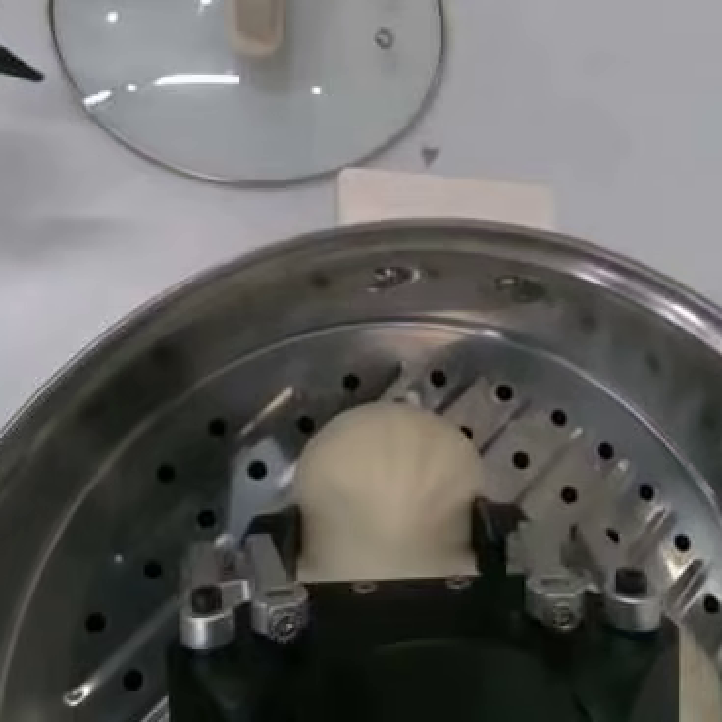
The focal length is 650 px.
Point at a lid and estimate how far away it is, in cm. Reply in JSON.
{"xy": [256, 91], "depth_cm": 44.0}
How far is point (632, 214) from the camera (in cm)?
47.2
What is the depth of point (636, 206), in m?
0.475
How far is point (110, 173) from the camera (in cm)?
42.3
